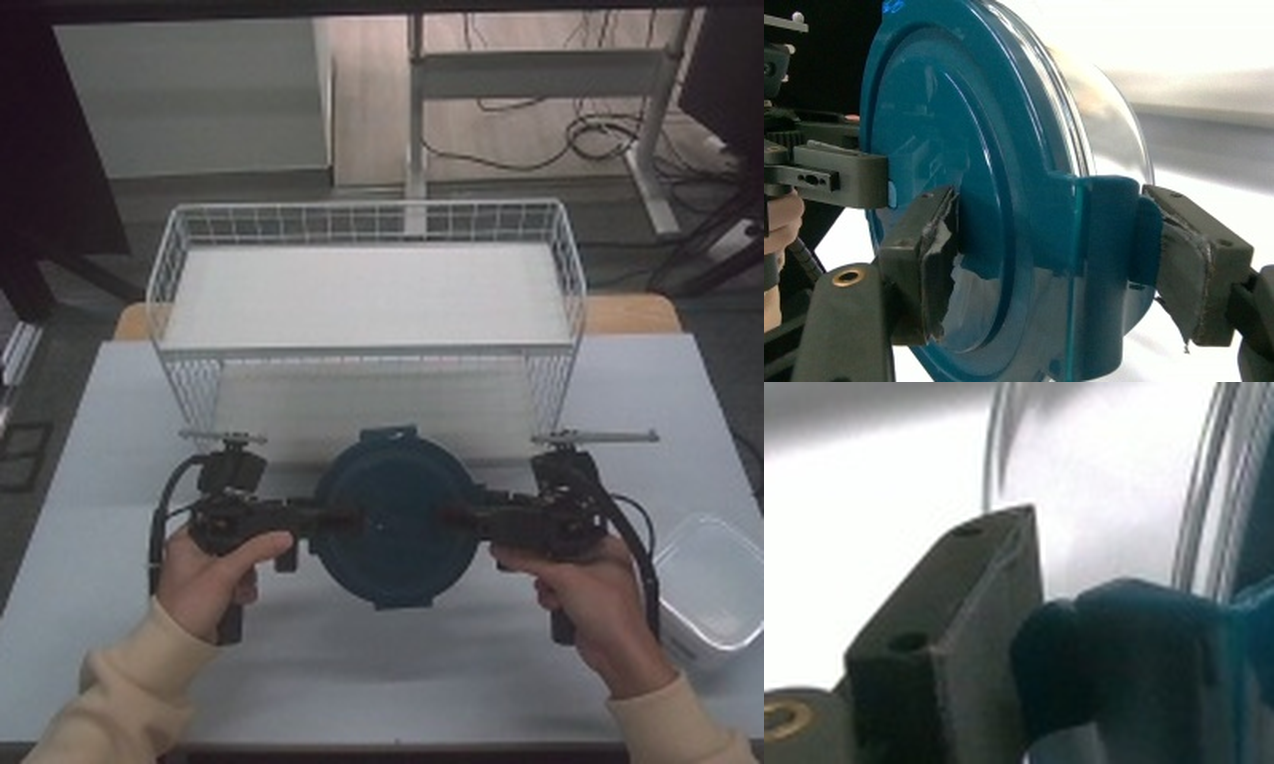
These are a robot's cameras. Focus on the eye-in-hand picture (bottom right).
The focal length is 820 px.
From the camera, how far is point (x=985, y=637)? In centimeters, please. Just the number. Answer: 8.8
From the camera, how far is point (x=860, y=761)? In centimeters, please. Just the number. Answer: 7.9
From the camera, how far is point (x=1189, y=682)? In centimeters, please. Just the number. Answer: 7.7
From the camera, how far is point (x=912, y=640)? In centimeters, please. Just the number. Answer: 8.1
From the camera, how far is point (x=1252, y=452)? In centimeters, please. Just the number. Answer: 8.1
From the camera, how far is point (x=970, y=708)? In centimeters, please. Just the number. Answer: 8.3
